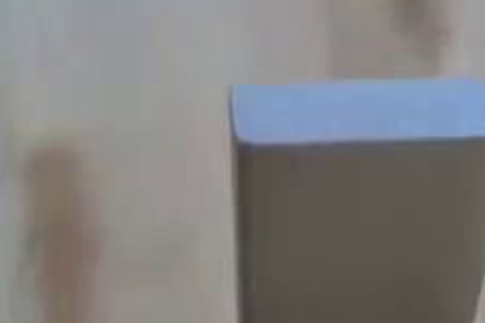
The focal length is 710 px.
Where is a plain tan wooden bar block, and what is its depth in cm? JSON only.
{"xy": [373, 157], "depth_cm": 7.7}
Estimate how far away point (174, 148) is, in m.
0.171
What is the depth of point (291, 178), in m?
0.078
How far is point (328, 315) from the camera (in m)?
0.091
